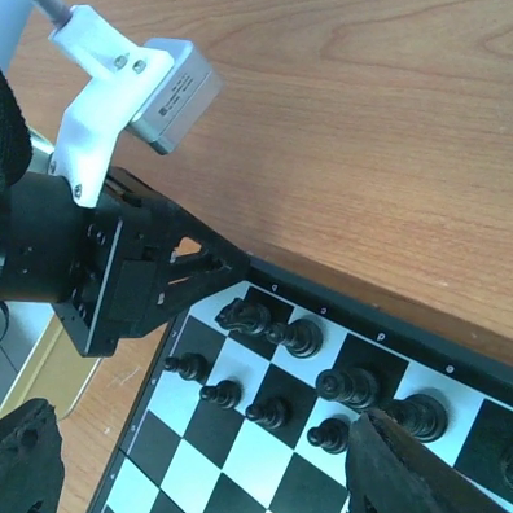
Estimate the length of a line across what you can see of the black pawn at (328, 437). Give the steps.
Physical size ~ 1.5 cm
Edge pixels: (328, 419), (328, 452)
Size in pixels = 452 - 419 = 33 px
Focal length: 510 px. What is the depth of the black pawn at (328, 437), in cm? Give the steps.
Depth = focal length * physical size / size in pixels = 510 * 1.5 / 33 = 23.2 cm
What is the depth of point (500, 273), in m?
0.22
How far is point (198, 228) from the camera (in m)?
0.23
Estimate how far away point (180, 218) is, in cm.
22.1
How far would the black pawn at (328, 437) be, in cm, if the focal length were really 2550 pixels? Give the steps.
Depth = focal length * physical size / size in pixels = 2550 * 1.5 / 33 = 115.9 cm
